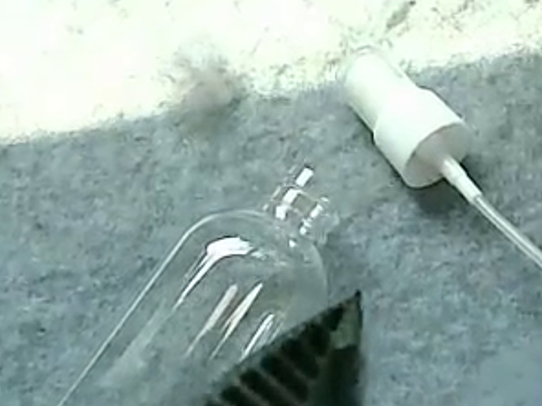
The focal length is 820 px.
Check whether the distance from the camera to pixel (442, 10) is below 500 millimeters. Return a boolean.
true
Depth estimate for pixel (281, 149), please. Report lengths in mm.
248
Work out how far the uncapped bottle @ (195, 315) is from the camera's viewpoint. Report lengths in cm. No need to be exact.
23
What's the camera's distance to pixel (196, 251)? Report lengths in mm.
241
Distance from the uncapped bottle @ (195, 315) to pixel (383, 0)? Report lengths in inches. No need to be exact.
5
